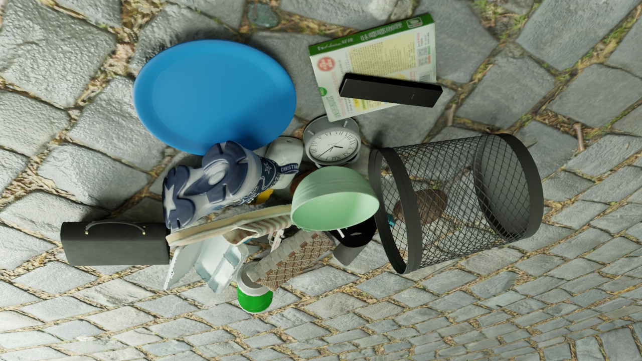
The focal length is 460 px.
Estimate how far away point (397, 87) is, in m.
0.653
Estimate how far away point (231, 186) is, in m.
0.716
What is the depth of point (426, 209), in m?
0.971
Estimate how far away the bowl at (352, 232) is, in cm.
94.2
